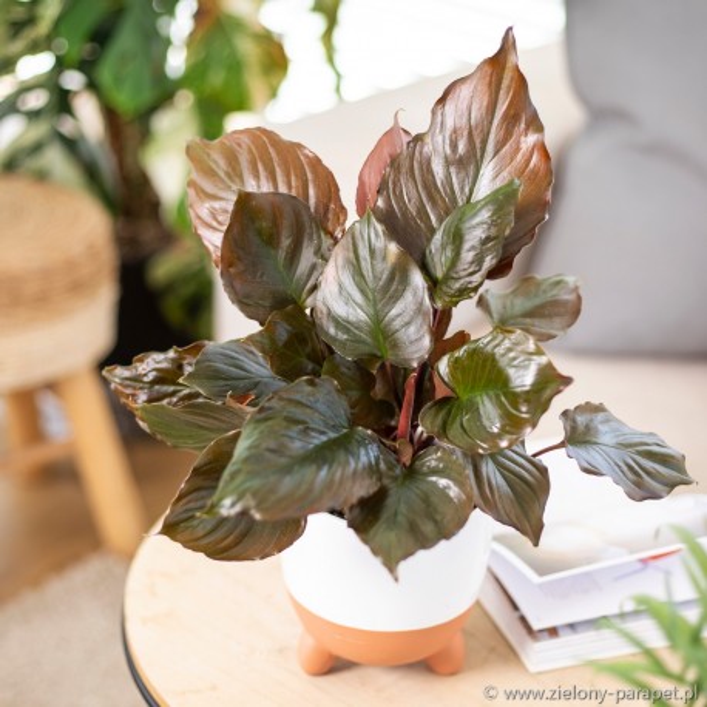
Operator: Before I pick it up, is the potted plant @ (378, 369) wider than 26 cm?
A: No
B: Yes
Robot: B
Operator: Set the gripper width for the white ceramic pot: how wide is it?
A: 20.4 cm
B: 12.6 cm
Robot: B
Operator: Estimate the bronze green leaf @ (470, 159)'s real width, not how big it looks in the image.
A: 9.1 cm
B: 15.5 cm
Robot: A
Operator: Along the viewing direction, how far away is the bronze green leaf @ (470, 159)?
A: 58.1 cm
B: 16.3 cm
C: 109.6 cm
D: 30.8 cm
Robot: C
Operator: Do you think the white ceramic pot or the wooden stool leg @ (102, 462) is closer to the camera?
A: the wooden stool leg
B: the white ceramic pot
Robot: B
